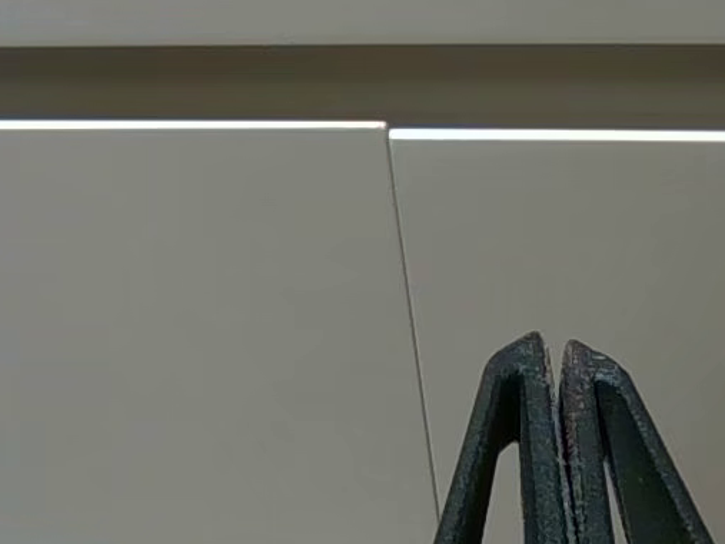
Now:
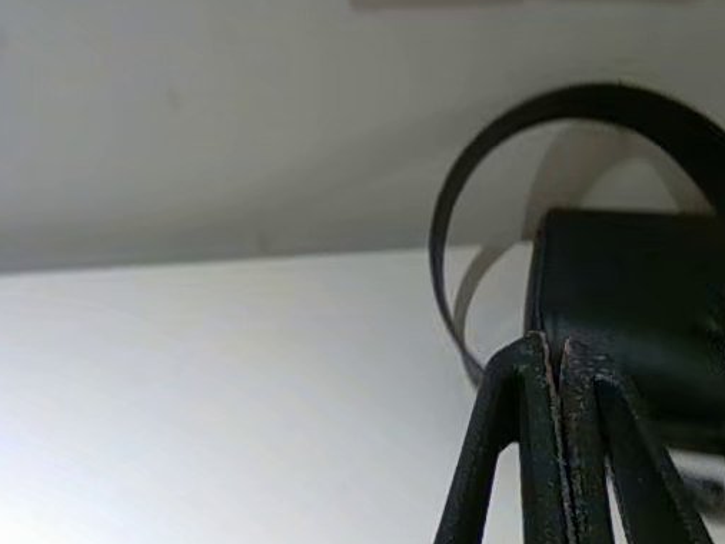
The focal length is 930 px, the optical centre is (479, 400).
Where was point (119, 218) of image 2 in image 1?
out of view
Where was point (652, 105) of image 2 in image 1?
out of view
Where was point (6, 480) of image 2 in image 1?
out of view
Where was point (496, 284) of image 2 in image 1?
out of view
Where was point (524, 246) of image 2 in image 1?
out of view
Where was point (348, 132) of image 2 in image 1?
out of view
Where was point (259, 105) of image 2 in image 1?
out of view
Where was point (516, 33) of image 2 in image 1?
out of view
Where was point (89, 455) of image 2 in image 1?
out of view
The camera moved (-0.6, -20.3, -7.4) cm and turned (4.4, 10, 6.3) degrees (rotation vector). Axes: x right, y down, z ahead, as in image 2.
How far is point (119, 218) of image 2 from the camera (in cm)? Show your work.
In image 1: out of view, so can't triangulate
Depth ≈ 53.4 cm
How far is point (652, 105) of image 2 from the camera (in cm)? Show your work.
In image 1: out of view, so can't triangulate
Depth ≈ 49.6 cm
